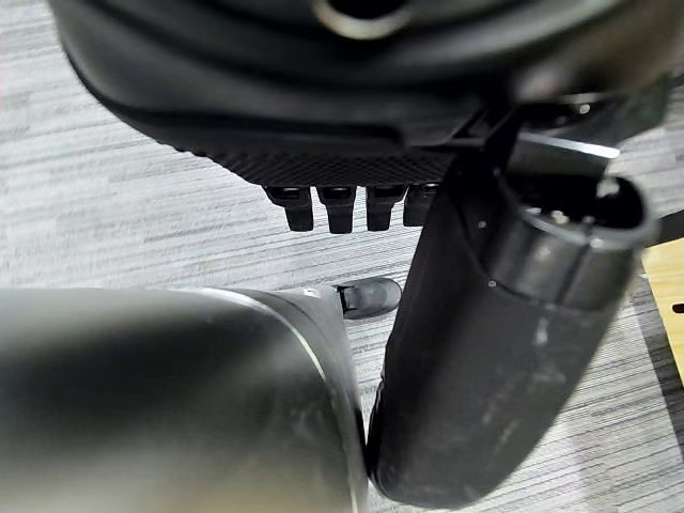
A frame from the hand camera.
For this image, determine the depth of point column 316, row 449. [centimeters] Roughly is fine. about 7 cm
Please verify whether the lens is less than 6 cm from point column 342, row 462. no
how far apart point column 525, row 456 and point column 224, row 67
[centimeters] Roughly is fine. about 9 cm
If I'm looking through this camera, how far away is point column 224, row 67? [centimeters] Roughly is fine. about 4 cm
